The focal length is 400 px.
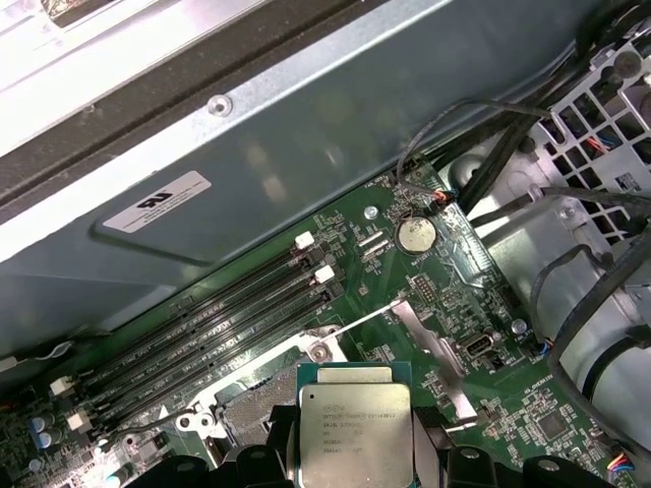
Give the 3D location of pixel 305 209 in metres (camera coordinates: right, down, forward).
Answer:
(-0.010, -0.022, 0.223)

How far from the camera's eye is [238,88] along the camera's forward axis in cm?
7.9

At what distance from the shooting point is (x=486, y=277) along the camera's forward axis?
0.721 feet

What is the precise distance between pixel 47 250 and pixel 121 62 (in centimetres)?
20.8

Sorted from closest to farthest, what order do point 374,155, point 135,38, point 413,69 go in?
1. point 413,69
2. point 374,155
3. point 135,38

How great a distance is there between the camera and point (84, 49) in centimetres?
26.4

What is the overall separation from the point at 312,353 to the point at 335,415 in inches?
2.55

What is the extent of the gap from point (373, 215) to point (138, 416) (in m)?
0.170

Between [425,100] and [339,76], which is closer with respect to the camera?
[339,76]

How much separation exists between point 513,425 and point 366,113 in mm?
179

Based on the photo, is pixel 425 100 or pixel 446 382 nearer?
pixel 425 100

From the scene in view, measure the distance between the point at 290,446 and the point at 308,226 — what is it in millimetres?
123

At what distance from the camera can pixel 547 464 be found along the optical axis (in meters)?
0.100

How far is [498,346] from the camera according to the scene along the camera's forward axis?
0.215 metres

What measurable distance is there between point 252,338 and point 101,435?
94 mm

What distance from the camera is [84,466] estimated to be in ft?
0.710

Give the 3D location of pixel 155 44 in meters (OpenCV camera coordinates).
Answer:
(-0.111, -0.135, 0.262)

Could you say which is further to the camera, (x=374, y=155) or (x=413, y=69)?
(x=374, y=155)

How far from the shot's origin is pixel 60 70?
0.864ft

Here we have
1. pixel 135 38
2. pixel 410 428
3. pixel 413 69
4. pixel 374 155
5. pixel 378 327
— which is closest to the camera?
pixel 413 69

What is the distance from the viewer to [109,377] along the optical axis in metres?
0.221

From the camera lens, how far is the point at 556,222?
236mm

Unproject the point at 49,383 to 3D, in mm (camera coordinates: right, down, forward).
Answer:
(-153, 75, 222)
